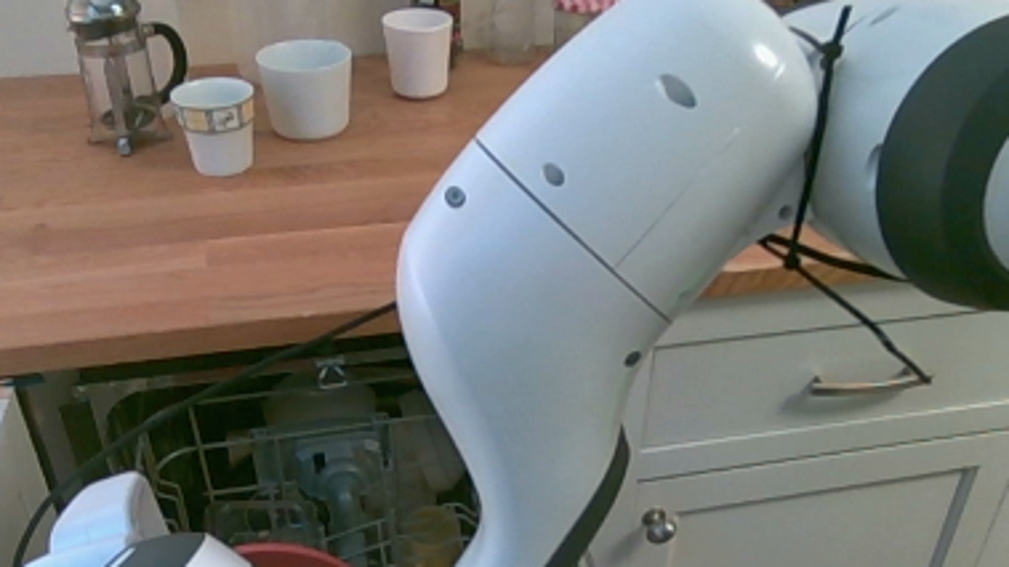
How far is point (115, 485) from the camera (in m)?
0.611
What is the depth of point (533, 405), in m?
0.368
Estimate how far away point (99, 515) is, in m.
0.582
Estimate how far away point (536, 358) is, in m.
0.359
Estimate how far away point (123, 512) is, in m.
0.580
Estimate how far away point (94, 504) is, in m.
0.593
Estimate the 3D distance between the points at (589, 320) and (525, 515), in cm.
8.7
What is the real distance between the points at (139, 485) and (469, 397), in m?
0.321
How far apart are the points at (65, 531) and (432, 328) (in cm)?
31.5
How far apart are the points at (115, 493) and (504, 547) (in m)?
0.291
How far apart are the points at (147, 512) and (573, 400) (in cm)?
35.5
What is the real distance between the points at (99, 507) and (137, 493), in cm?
2.5
